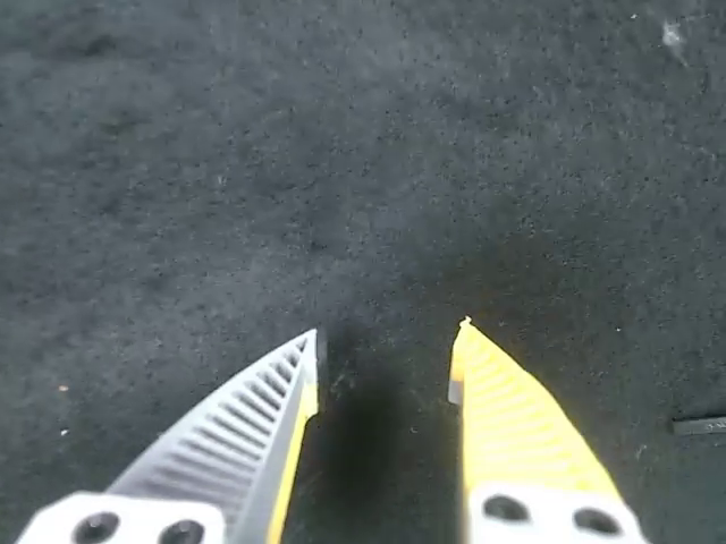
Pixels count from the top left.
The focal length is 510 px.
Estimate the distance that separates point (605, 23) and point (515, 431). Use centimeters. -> Approx. 11.8 centimetres.
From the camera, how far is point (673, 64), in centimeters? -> Approx. 14.9 centimetres.
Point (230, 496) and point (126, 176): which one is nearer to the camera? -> Point (230, 496).
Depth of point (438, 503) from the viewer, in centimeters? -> Approx. 16.1 centimetres.
